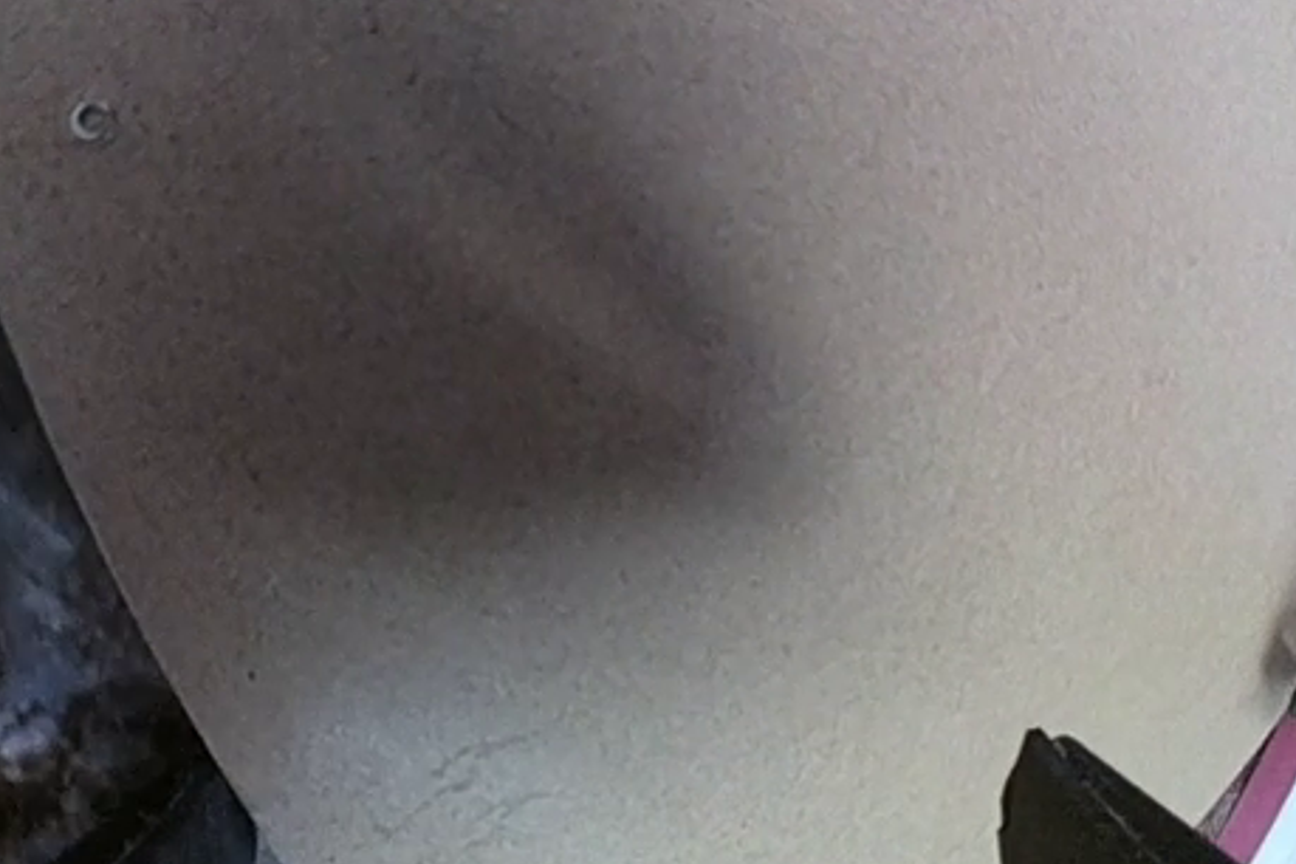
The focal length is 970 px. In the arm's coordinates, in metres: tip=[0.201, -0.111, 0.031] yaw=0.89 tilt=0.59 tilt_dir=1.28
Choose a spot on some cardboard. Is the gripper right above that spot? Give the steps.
Cardboard: at (679, 303)
Where the gripper would land: (538, 716)
Error right in the image ≈ 0.021 m
Error up in the image ≈ 0.048 m
Image right, in the arm's axes = (cos(yaw), sin(yaw)) = (cos(0.89), sin(0.89)) = (0.629, 0.777)
Image up, in the arm's axes = (-sin(yaw), cos(yaw)) = (-0.777, 0.629)
Move = error right · image right + error up · image up = 0.021 · (0.629, 0.777) + 0.048 · (-0.777, 0.629) = (-0.024, 0.047) m
Goal = tip + move = (0.201, -0.111) + (-0.024, 0.047) = (0.177, -0.064) m
Distance to move = √((-0.024)² + 0.047²) = 0.053 m
Lined up (within 0.02 m)? 0.053 ≥ 0.02, so no
